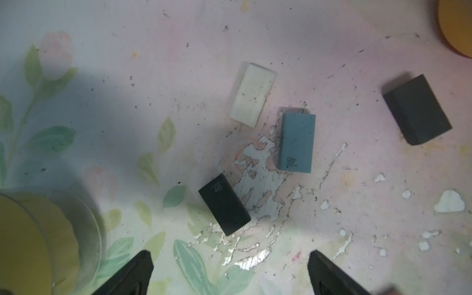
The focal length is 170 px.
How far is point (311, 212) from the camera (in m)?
0.139
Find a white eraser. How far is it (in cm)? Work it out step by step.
Location: (258, 78)
Opposite edges: (240, 122), (262, 68)
Apparent size = √((262 − 240)² + (122 − 68)²) = 58 px
Real size ≈ 4.5 cm
Distance = focal length × real size / apparent size = 170 × 4.5 / 58 = 13.2 cm
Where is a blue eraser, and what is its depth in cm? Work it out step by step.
Location: (297, 138)
Opposite edges: (294, 171), (299, 113)
Apparent size = √((299 − 294)² + (171 − 113)²) = 58 px
Real size ≈ 4.3 cm
Distance = focal length × real size / apparent size = 170 × 4.3 / 58 = 12.6 cm
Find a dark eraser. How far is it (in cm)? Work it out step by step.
Location: (225, 205)
Opposite edges: (209, 182), (239, 228)
Apparent size = √((239 − 209)² + (228 − 182)²) = 55 px
Real size ≈ 4.3 cm
Distance = focal length × real size / apparent size = 170 × 4.3 / 55 = 13.3 cm
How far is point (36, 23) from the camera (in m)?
0.165
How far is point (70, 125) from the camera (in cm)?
16.1
